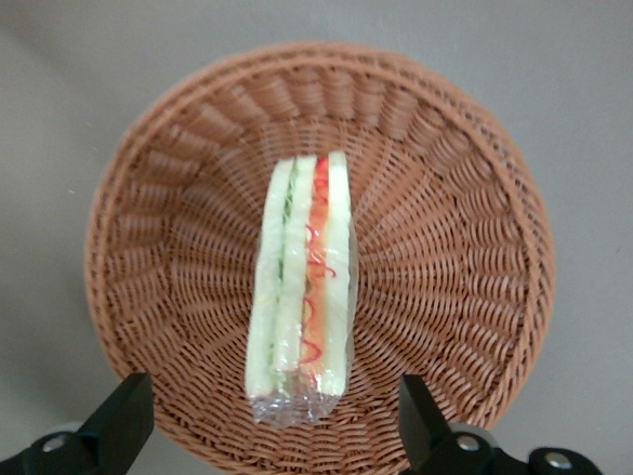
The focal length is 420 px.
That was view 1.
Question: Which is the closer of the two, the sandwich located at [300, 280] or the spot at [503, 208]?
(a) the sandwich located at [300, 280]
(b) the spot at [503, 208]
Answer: a

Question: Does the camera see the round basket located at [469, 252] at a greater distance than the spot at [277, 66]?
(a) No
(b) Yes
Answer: b

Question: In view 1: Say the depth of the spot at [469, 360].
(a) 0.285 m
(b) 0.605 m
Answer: a

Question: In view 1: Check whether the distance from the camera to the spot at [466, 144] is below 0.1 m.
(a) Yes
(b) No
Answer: b

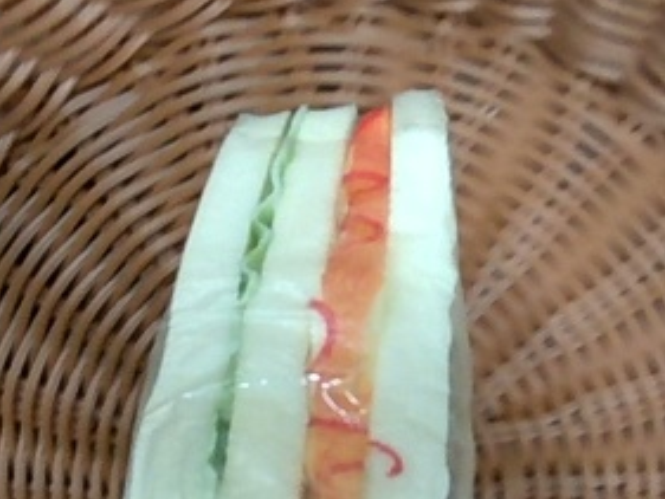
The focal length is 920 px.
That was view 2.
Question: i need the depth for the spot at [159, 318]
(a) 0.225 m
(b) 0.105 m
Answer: a

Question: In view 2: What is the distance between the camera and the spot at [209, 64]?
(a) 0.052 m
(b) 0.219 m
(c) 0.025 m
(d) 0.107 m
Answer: b

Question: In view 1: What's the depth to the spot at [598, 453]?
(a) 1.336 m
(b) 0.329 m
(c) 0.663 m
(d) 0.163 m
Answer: b

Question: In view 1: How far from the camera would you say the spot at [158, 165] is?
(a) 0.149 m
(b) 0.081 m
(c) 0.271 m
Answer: c

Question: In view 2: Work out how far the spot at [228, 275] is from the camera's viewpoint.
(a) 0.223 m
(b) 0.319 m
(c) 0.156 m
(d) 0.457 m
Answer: c

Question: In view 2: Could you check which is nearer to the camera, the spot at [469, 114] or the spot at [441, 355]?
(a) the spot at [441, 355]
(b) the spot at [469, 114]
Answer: a

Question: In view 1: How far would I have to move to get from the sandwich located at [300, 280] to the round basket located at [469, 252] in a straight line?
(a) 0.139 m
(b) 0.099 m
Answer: a

